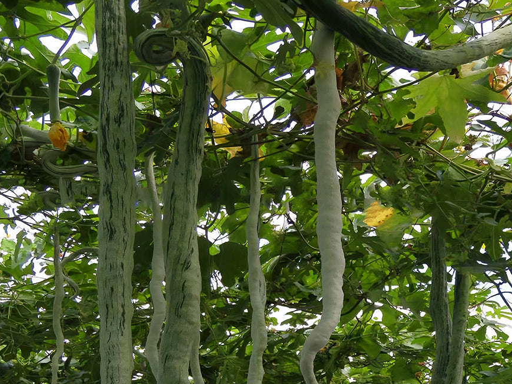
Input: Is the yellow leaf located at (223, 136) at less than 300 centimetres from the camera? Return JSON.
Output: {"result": true}
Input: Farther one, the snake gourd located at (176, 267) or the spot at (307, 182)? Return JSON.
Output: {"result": "spot at (307, 182)"}
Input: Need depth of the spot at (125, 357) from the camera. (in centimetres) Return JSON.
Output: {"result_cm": 164.2}
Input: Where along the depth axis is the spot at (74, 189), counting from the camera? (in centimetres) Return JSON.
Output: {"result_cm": 243.4}
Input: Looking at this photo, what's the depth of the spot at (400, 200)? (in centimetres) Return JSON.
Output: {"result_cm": 246.3}
